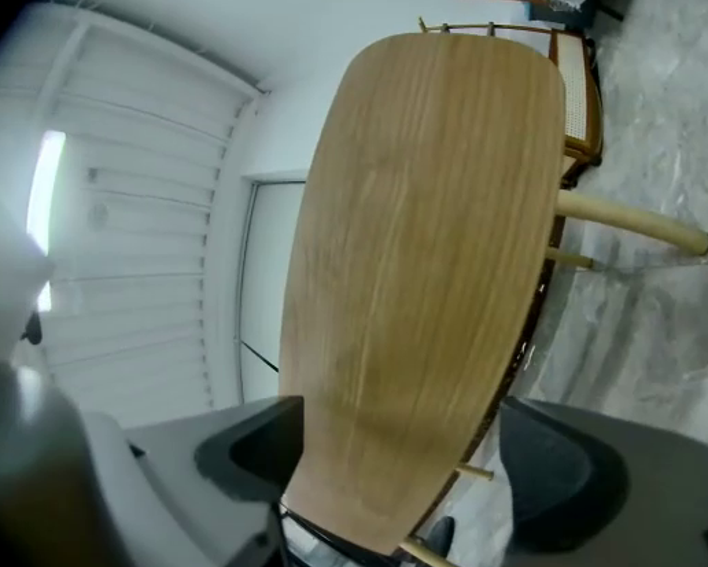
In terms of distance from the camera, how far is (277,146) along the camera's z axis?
5.291 feet

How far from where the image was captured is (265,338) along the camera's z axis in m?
1.958

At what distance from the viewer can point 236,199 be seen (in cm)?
207.5

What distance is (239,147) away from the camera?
1.907 metres

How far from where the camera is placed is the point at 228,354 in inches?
95.60

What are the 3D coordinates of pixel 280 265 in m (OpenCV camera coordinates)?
(-0.644, -0.158, 1.823)

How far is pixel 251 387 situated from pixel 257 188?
2163mm

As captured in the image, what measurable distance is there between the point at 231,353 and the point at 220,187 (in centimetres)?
186.5

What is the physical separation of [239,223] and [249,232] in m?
0.211

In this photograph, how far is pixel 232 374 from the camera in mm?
2403

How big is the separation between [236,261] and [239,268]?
0.347 feet

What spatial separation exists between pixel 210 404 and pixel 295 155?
10.263ft

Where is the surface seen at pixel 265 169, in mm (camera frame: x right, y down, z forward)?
(-785, -979, 1681)

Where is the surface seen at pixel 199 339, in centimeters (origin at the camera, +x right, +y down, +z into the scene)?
(-192.7, 65.0, 230.2)

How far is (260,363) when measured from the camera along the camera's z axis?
2032mm

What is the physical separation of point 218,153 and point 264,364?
229.8 centimetres

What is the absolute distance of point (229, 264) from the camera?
222.0cm

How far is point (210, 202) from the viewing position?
6.801 ft
